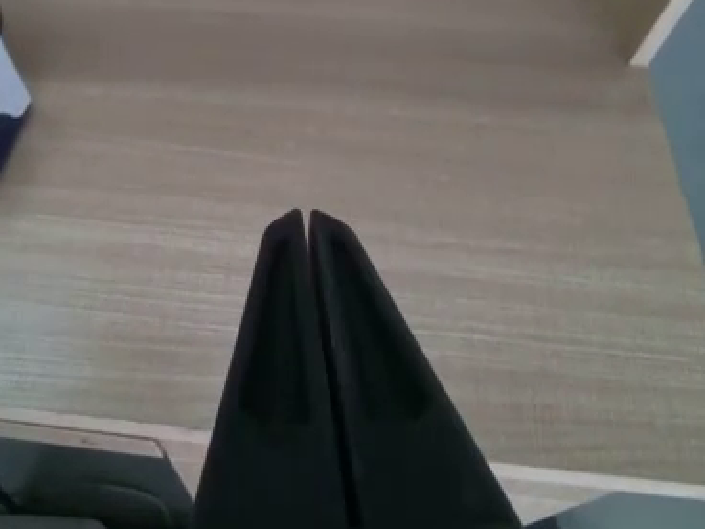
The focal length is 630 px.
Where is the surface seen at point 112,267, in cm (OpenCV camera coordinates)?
(-16.0, 0.2, 40.0)

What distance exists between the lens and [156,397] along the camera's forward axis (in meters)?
0.361

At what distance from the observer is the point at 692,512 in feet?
3.602

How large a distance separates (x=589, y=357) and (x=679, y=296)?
3.27 inches

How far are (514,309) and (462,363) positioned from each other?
54 mm

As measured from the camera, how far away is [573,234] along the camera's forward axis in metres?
0.464

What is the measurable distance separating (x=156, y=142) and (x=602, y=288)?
328mm

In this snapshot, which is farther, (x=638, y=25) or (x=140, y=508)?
(x=140, y=508)

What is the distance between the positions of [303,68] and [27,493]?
86.3cm

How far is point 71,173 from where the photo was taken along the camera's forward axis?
17.11 inches

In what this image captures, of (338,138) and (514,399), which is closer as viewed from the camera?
(514,399)

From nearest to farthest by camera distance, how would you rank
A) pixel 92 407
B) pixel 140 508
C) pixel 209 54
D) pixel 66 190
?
pixel 92 407 → pixel 66 190 → pixel 209 54 → pixel 140 508

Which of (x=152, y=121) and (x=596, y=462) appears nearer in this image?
(x=596, y=462)

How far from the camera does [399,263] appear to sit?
0.432m

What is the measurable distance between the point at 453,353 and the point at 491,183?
141mm

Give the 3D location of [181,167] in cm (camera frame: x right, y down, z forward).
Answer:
(-12.6, -7.1, 44.9)

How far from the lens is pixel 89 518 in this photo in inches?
38.08

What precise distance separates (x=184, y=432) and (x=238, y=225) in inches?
5.74

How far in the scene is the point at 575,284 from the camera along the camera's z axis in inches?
17.43

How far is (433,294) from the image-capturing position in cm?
42.4

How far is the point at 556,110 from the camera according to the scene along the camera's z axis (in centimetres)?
52.1

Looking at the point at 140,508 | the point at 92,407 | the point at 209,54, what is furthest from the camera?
the point at 140,508

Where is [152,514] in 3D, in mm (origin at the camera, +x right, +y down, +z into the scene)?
(-325, 409, 984)
